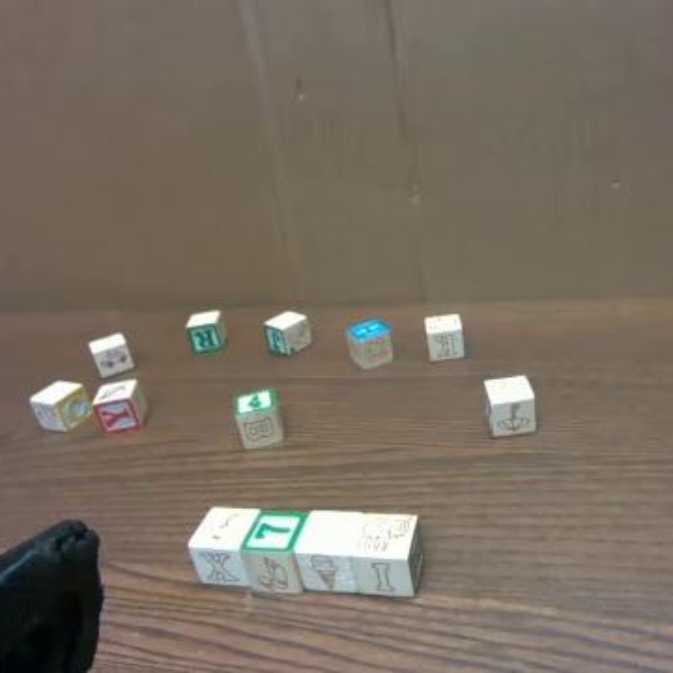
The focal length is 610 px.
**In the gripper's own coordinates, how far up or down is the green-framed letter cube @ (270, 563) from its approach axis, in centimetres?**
down: 16.4

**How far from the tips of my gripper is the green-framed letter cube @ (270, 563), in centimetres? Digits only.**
24.2

